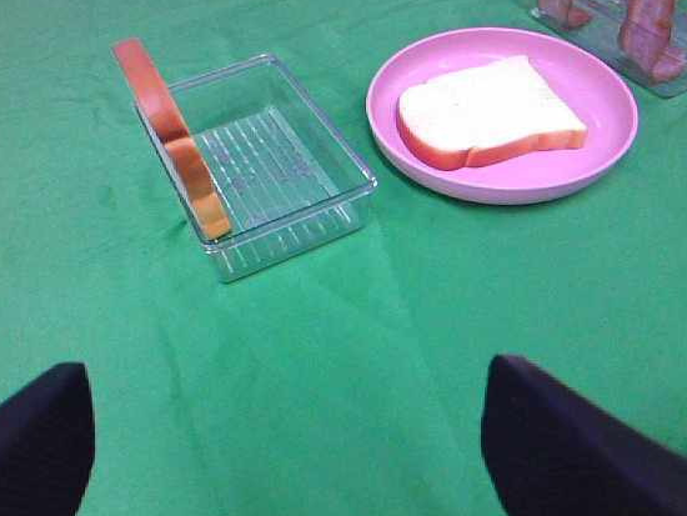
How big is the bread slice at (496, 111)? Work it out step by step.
Physical span ≈ 13.4 cm
Edge pixels: (399, 130), (560, 99)
Span in pixels = √((560 - 399)² + (130 - 99)²) = 164 px
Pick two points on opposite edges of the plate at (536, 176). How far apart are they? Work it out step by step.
Physical span ≈ 20.7 cm
Edge pixels: (367, 116), (637, 116)
Span in pixels = 637 - 367 = 270 px
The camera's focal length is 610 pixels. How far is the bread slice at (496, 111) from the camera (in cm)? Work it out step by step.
Depth = focal length · physical span / span in pixels = 610 · 13.4 / 164 = 49.8 cm
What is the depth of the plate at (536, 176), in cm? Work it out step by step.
Depth = focal length · physical span / span in pixels = 610 · 20.7 / 270 = 46.8 cm
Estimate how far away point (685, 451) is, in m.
0.350
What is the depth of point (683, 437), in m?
0.350
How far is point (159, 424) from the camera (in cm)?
38.1
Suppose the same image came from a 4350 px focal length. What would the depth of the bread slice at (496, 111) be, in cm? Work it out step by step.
Depth = focal length · physical span / span in pixels = 4350 · 13.4 / 164 = 355.4 cm
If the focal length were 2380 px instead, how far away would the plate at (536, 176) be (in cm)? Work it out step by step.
Depth = focal length · physical span / span in pixels = 2380 · 20.7 / 270 = 182.5 cm
